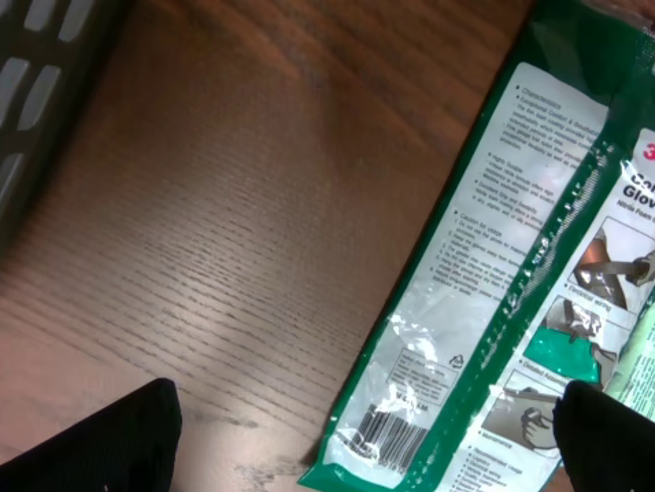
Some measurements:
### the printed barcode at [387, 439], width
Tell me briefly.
From the image, the width of the printed barcode at [387, 439] is estimated at 35 millimetres.

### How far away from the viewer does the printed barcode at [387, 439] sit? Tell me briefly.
The range from the camera to the printed barcode at [387, 439] is 251 millimetres.

